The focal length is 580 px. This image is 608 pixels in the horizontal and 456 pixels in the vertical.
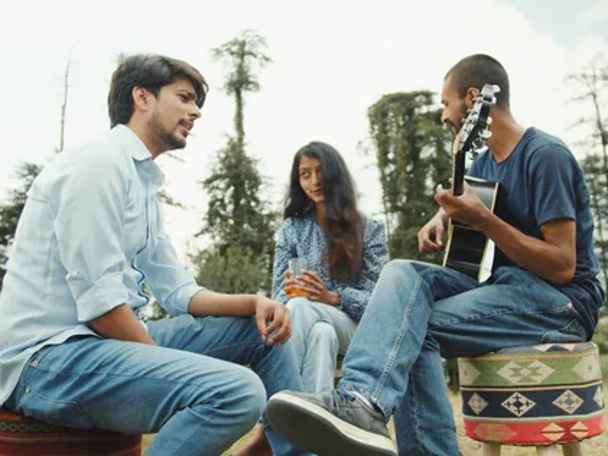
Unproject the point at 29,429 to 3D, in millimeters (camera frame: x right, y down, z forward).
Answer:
(-786, 579, 1730)

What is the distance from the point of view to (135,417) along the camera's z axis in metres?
1.68

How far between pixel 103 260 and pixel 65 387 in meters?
0.37

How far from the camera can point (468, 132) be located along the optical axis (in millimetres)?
2192

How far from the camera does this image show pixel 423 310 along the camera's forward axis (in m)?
2.14

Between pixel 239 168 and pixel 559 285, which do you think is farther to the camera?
pixel 239 168

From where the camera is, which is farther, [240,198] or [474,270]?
[240,198]

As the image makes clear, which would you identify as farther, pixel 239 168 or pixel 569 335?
pixel 239 168

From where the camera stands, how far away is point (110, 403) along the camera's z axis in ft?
5.49

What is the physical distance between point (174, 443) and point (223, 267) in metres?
11.8

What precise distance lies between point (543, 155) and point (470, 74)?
54cm

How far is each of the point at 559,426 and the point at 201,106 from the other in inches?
75.8

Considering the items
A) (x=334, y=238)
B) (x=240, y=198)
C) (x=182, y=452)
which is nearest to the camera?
(x=182, y=452)

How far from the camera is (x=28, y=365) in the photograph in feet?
5.75

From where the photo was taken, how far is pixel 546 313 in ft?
6.88

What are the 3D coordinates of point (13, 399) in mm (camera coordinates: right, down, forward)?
(-849, 503, 1771)

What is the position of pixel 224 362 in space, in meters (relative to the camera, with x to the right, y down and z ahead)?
(-0.23, 0.40, 1.74)

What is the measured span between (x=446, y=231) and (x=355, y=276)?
91 centimetres

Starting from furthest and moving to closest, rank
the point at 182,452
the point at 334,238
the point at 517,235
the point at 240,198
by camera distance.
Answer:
the point at 240,198
the point at 334,238
the point at 517,235
the point at 182,452

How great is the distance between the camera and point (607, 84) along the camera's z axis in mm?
16611

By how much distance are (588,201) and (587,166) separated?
649 inches

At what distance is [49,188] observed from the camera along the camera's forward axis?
186 centimetres

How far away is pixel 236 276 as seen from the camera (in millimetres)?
13324
